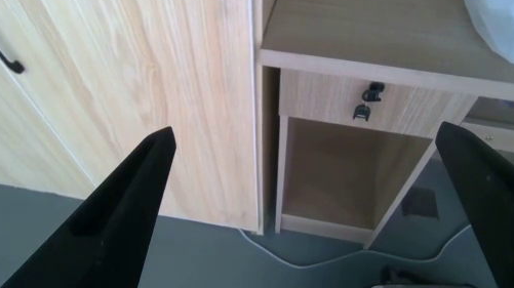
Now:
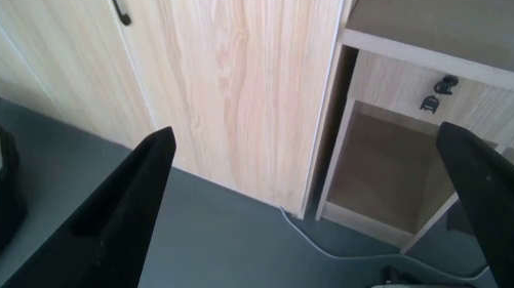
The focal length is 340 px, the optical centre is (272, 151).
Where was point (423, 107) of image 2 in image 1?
[355, 116]
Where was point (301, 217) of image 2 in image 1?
[260, 233]
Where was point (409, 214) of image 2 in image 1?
[365, 211]
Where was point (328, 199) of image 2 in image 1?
[284, 211]
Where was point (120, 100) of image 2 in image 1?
[37, 150]
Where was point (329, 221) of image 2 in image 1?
[289, 231]
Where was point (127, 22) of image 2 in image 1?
[19, 69]
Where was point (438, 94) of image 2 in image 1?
[367, 102]
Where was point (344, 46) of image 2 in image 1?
[264, 67]
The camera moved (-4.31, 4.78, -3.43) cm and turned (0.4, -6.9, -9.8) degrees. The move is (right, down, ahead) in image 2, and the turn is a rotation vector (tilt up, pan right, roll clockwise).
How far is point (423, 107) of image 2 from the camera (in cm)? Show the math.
In image 1: (355, 116)
Lens distortion: small
Corrected for the turn = (355, 116) rotated by (-0.4, 6.9, 9.8) degrees = (404, 136)
Parallax in y = 136 - 107 = 29 px
Pixels from centre = 136 - 151 = -15 px
Depth = (focal length × move down - pixels from centre × move ahead) / parallax = (340 × 4.78 - (-15) × (-3.43)) / 29 = (1625.2 - 51.45) / 29 = 1573.75 / 29 = 54.3 cm
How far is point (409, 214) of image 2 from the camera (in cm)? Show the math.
In image 1: (365, 211)
Lens distortion: small
Corrected for the turn = (365, 211) rotated by (-0.4, 6.9, 9.8) degrees = (398, 235)
Parallax in y = 235 - 214 = 21 px
Pixels from centre = 235 - 151 = 84 px
Depth = (focal length × move down - pixels from centre × move ahead) / parallax = (340 × 4.78 - 84 × (-3.43)) / 21 = (1625.2 - (-288.12)) / 21 = 1913.32 / 21 = 91.1 cm
